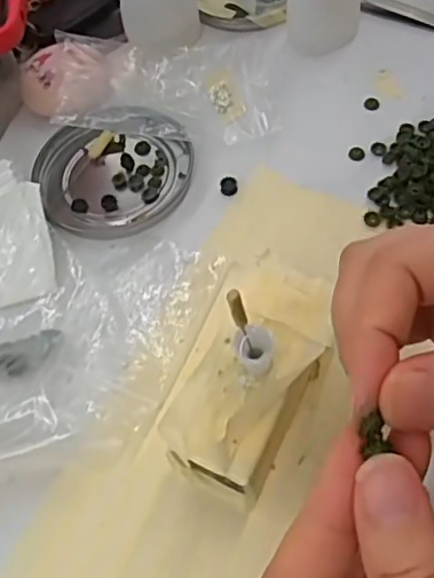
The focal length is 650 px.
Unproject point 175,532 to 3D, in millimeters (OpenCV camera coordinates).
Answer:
(-13, 83, 257)

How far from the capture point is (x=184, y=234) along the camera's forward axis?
0.311 m

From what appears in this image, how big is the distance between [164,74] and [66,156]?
7.0 cm

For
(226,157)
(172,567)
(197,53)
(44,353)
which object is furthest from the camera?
(197,53)

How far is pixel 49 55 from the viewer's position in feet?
1.155

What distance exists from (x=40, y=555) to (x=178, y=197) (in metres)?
0.156

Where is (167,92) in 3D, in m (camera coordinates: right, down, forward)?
(-0.028, -0.109, 0.350)

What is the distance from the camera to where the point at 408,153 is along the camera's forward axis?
1.019 ft

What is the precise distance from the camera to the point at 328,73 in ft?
1.168

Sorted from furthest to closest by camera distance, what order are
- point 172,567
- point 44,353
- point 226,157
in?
point 226,157 → point 44,353 → point 172,567

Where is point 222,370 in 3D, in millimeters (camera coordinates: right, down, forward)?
(3, 28, 249)

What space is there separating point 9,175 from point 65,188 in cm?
3.3

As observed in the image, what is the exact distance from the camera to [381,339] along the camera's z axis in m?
0.172

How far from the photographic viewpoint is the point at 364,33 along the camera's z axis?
371 millimetres

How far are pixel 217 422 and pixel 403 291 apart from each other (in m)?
0.093

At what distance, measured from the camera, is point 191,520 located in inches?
10.16

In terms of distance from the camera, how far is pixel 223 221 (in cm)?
31.4

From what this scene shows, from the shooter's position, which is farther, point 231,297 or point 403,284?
point 231,297

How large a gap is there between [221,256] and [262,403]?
0.272 ft

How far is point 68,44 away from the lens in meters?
0.350

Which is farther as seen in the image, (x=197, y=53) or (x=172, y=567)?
(x=197, y=53)

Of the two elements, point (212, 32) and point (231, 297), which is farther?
point (212, 32)

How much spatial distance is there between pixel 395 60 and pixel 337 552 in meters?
0.277
